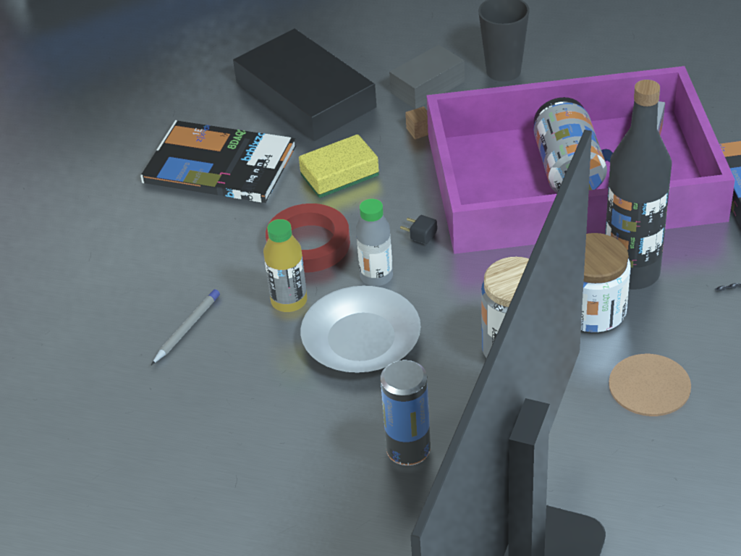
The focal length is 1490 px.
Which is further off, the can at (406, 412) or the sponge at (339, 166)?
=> the sponge
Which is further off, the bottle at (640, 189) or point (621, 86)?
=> point (621, 86)
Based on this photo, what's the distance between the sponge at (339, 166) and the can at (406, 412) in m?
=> 0.53 m
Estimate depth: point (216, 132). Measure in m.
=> 2.23 m
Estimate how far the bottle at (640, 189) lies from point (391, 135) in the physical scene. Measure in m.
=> 0.50 m
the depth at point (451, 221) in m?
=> 2.01 m
